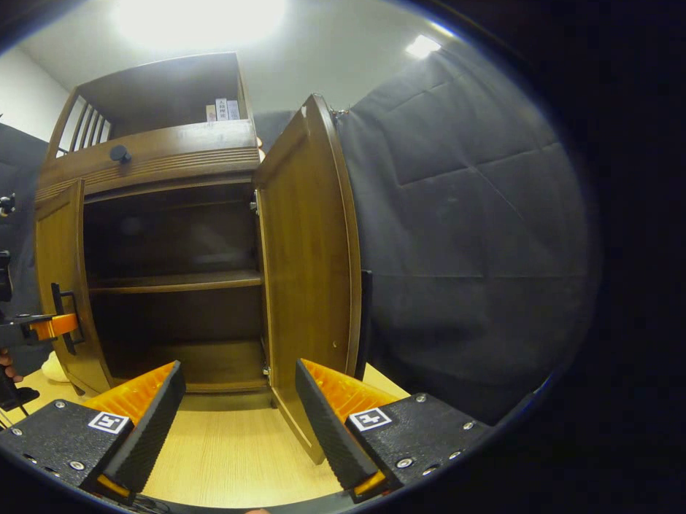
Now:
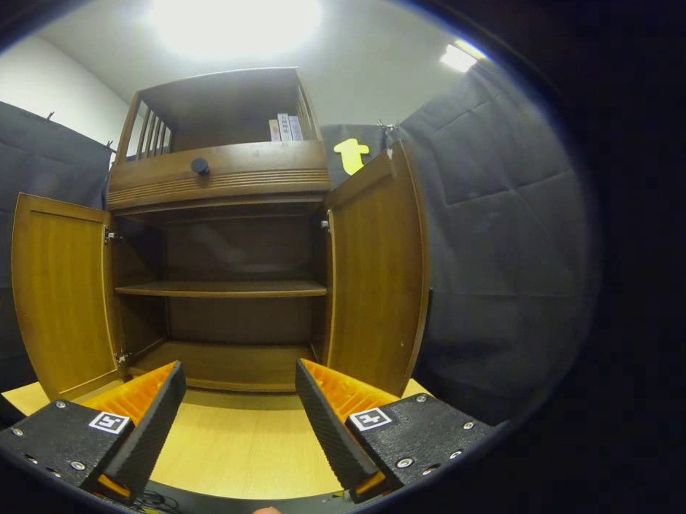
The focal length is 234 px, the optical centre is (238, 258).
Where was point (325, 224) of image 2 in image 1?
[253, 205]
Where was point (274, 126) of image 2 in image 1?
[211, 111]
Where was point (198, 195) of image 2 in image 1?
[120, 184]
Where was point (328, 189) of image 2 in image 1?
[255, 167]
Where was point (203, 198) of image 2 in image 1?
[125, 187]
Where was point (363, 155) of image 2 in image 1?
hidden
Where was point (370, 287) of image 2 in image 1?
[297, 272]
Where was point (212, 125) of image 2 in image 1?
[151, 115]
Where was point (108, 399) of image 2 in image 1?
on the gripper
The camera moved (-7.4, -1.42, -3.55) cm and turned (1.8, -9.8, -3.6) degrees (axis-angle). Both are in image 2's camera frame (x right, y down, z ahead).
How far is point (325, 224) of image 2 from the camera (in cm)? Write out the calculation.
Match in image 1: (253, 205)
Lens distortion: too large to triangulate
Estimated depth ≈ 48.4 cm
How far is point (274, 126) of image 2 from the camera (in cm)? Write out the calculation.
Match in image 1: (211, 111)
Lens distortion: too large to triangulate
Estimated depth ≈ 77.1 cm
